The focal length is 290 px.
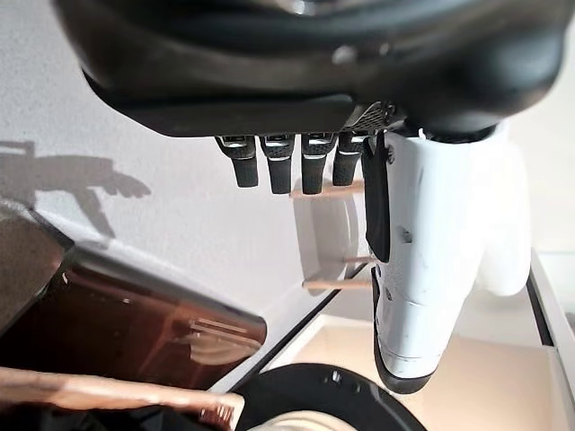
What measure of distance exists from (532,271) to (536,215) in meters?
0.318

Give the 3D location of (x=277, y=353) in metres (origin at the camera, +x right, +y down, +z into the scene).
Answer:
(-0.059, 0.444, 0.931)

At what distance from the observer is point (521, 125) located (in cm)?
116.0

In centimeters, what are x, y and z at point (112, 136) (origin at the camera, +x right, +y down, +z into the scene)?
(-35.2, -15.0, 56.1)

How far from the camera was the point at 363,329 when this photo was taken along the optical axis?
3.033ft

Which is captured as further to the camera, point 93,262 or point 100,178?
point 100,178

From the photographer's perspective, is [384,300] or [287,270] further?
[287,270]

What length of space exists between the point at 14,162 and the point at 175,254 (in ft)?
1.033

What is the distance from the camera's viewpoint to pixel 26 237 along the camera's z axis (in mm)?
459

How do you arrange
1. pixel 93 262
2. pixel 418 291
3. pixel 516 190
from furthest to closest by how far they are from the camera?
pixel 516 190 → pixel 93 262 → pixel 418 291

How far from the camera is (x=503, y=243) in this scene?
875 mm

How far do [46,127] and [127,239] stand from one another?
0.230 meters

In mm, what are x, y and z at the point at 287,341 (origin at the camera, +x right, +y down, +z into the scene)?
(-26, 427, 976)

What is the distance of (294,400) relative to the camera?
41.2 cm

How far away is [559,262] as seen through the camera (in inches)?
45.56

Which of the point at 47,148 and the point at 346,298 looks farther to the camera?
the point at 346,298

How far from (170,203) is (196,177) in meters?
0.095

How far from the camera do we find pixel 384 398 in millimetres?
383

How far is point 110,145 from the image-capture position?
21.96 inches

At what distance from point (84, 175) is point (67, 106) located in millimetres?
121

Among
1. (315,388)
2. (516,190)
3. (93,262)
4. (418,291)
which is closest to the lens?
(418,291)

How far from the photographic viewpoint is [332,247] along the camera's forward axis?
4.055ft

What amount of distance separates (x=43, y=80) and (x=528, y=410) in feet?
3.453
